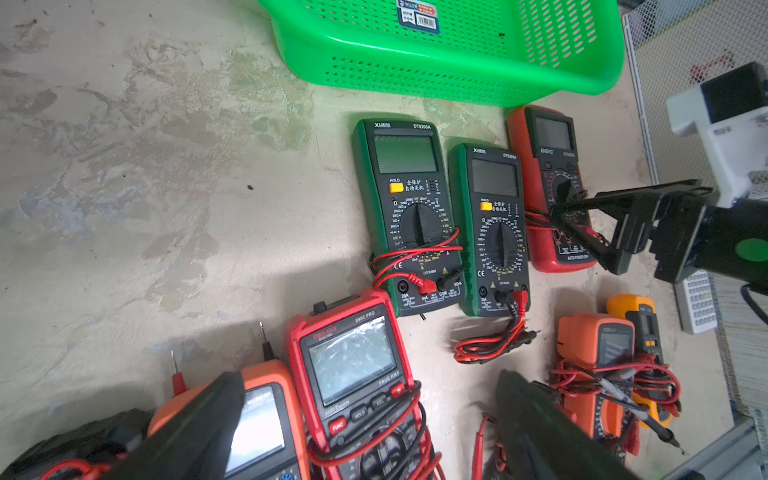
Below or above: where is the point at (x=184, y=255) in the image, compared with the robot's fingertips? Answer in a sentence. The point at (x=184, y=255) appears above the robot's fingertips in the image.
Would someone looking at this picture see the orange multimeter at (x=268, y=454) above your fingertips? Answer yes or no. No.
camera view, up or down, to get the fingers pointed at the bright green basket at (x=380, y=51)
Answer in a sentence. To line up on the bright green basket at (x=380, y=51), the camera view shows the gripper should go up.
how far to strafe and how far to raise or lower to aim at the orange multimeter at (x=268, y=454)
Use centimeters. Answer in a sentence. To line the gripper up with the orange multimeter at (x=268, y=454), it should move 6.5 cm to the left and 10.0 cm down.
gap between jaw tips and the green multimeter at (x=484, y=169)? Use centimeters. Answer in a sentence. The straight-line distance between the gripper tips and the green multimeter at (x=484, y=169) is 24.7 cm.
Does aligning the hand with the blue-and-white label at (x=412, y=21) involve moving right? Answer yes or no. Yes.
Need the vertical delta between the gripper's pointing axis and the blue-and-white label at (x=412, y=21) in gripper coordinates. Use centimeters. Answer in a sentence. In tool coordinates, the vertical delta from the gripper's pointing axis to the blue-and-white label at (x=412, y=21) is 15.1 cm up.
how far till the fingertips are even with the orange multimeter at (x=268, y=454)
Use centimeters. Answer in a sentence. The along-axis distance from the fingertips to the orange multimeter at (x=268, y=454) works out to 2.8 cm.
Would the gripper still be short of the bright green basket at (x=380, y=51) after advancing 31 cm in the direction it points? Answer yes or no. No.
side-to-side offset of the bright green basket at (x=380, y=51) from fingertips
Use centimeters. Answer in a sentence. Relative to the jaws, the side-to-side position of the bright green basket at (x=380, y=51) is 0.4 cm to the right.
